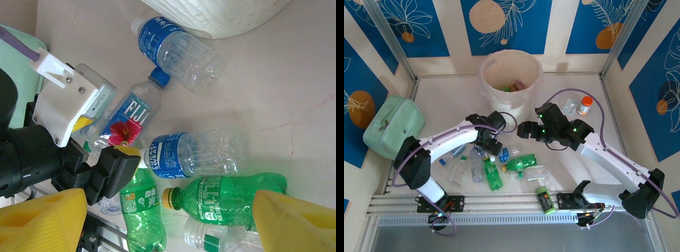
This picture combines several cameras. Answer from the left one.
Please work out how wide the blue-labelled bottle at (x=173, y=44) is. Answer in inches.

I'd say 2.3in.

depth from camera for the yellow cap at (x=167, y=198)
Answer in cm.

Somewhere near 29.1cm.

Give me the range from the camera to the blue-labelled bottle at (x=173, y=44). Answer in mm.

Looks like 274mm.

